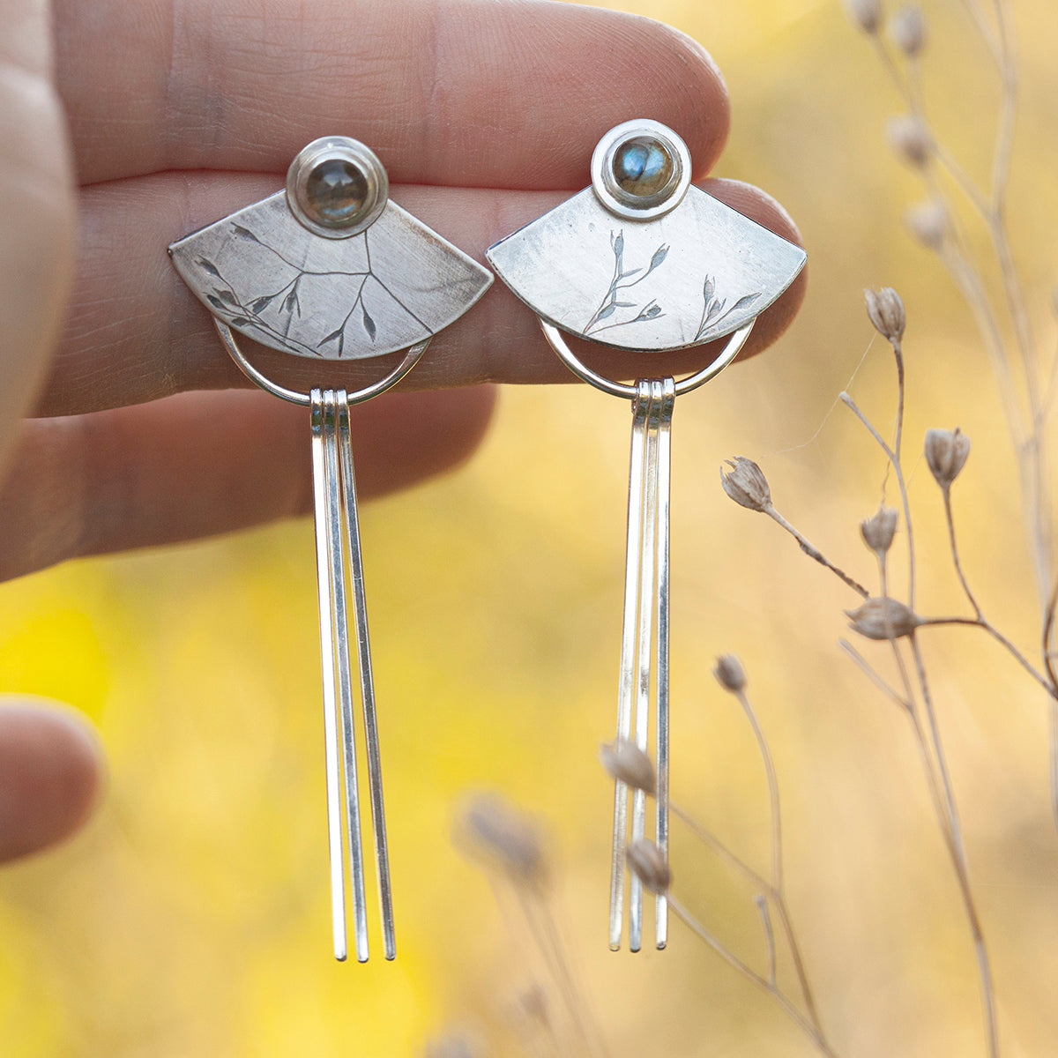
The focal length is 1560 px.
[INFO] length of the earring at [644, 305] (metres): 0.069
[INFO] the earring at [644, 305] ↔ the blue labradorite stone at [335, 192] distance (metres): 0.027
[INFO] sensor-to-long silver rod at [345, 668] distance (metres): 0.127
[INFO] the dried seed pod at [502, 838] vs the round bezel setting at [663, 163] nearer: dried seed pod
[INFO] the long silver rod at [345, 668] real-world length (metres): 0.047
